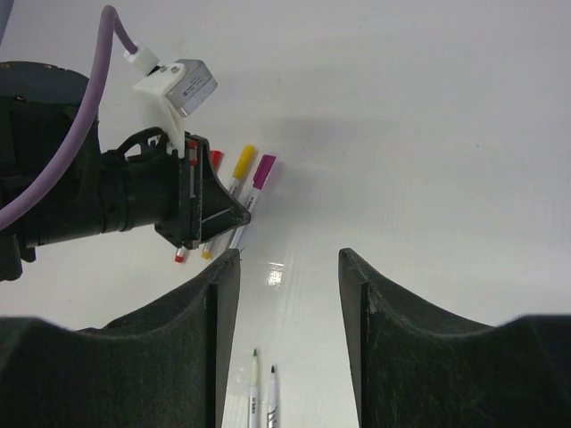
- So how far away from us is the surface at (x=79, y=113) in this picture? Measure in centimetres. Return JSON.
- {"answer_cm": 19.7}
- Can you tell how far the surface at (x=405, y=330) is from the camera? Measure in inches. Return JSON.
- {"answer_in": 2.5}
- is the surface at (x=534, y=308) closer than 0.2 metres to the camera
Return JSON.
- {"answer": false}
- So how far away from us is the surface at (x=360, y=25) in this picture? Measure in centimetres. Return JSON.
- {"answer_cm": 40.9}
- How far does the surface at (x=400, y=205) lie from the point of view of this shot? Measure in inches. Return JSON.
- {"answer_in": 14.0}
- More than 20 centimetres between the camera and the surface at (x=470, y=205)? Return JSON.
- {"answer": true}
